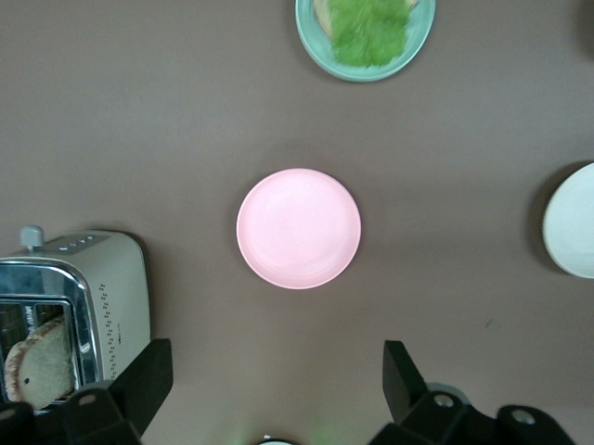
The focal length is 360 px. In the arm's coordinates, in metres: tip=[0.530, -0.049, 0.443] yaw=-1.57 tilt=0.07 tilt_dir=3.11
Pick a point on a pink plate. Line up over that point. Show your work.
Pink plate: at (299, 228)
Spot straight below the gripper: (294, 221)
Error right in the image ≈ 0.008 m
Error up in the image ≈ -0.012 m
Image right, in the arm's axes = (cos(yaw), sin(yaw)) = (cos(-1.57), sin(-1.57)) = (0.001, -1.000)
Image up, in the arm's axes = (-sin(yaw), cos(yaw)) = (1.000, 0.001)
Move = error right · image right + error up · image up = 0.008 · (0.001, -1.000) + (-0.012) · (1.000, 0.001) = (-0.012, -0.008) m
Goal = tip + move = (0.530, -0.049) + (-0.012, -0.008) = (0.518, -0.057) m
Length of the move = √((-0.012)² + (-0.008)²) = 0.014 m
Lined up before the move (within 0.02 m)? 0.014 < 0.02, so yes
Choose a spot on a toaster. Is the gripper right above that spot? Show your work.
Toaster: at (84, 296)
Spot straight below the gripper: (294, 221)
Error right in the image ≈ -0.267 m
Error up in the image ≈ -0.067 m
Image right, in the arm's axes = (cos(yaw), sin(yaw)) = (cos(-1.57), sin(-1.57)) = (0.001, -1.000)
Image up, in the arm's axes = (-sin(yaw), cos(yaw)) = (1.000, 0.001)
Move = error right · image right + error up · image up = -0.267 · (0.001, -1.000) + (-0.067) · (1.000, 0.001) = (-0.067, 0.267) m
Goal = tip + move = (0.530, -0.049) + (-0.067, 0.267) = (0.463, 0.218) m
Length of the move = √((-0.067)² + 0.267²) = 0.275 m
Lined up (within 0.02 m)? 0.275 ≥ 0.02, so no
